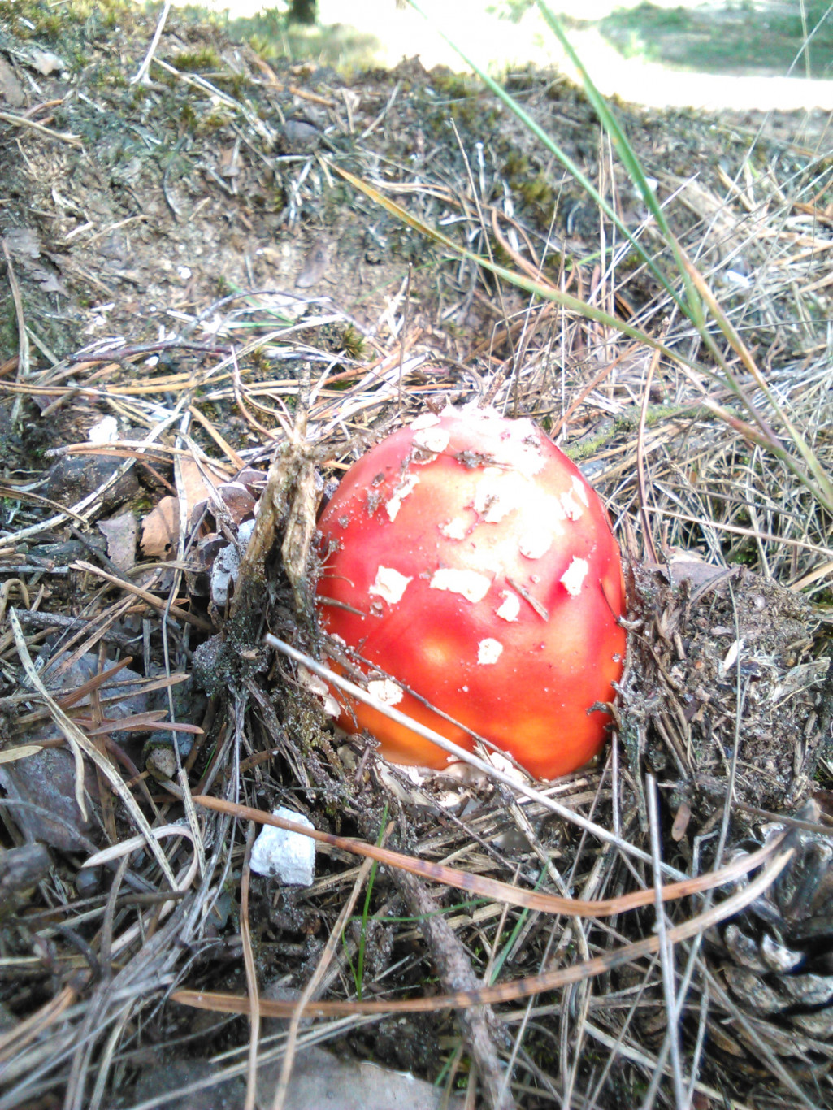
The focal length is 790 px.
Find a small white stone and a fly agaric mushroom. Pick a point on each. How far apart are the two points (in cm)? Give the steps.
Small white stone: pixel (285, 852), depth ≈ 13.2 cm
Fly agaric mushroom: pixel (475, 591), depth ≈ 13.0 cm
Gap in the image plane ≈ 5.4 cm
Depth gap = 13.2 - 13.0 = 0.2 cm
Straight-line distance = √(gap in the image plane² + depth gap²) = √(5.4² + 0.2²) = 5.4 cm
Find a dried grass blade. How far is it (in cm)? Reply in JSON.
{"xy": [518, 983], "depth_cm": 10.7}
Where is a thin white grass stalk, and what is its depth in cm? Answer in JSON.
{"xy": [463, 752], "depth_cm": 11.3}
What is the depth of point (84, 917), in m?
0.12
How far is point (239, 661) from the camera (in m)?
0.14
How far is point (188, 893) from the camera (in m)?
0.12
